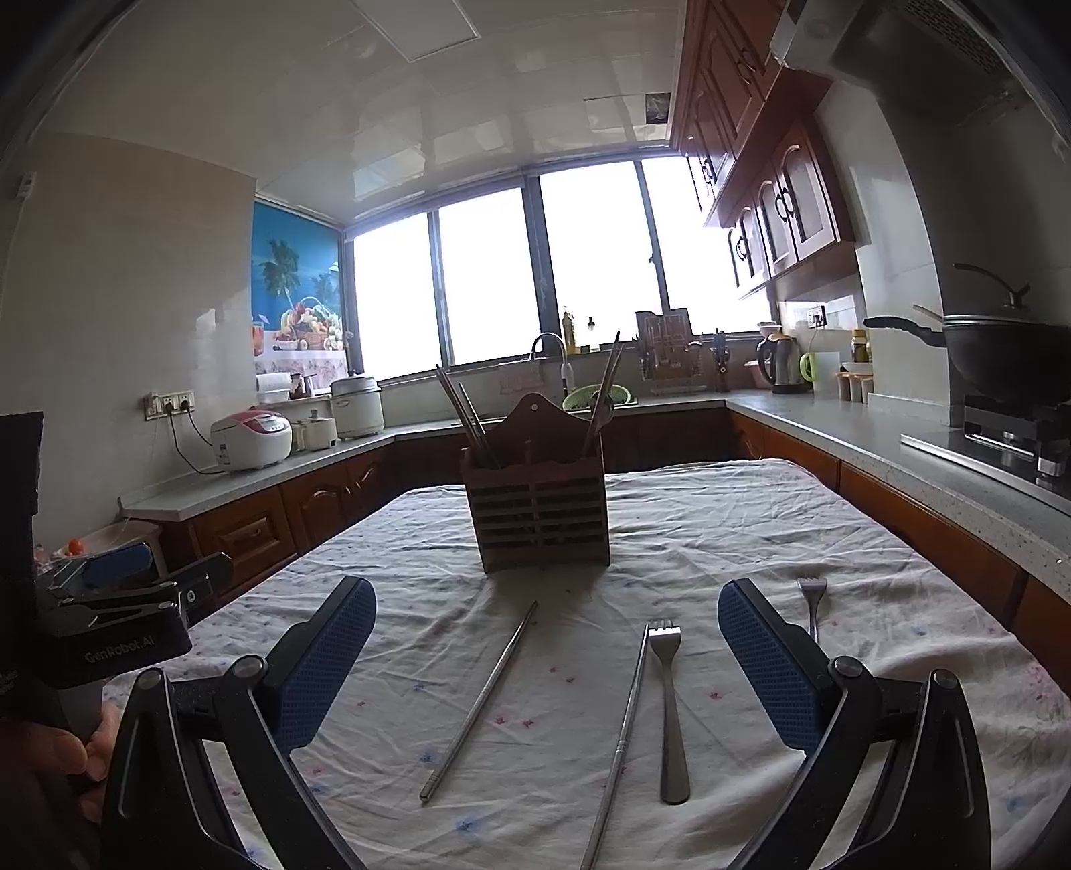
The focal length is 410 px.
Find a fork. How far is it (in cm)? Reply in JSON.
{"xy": [663, 636], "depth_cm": 26.7}
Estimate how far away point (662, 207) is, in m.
2.020
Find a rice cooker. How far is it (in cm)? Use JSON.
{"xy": [247, 439], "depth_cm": 117.6}
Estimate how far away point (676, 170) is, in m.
1.940
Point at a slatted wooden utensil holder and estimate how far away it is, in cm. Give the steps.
Pixel: (537, 508)
Edges: (527, 396), (539, 564)
Apparent size = sqrt((539 - 527)^2 + (564 - 396)^2) = 168 px
Physical size ≈ 19.1 cm
Depth = focal length * physical size / apparent size = 410 * 19.1 / 168 = 46.6 cm
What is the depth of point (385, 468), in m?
1.728
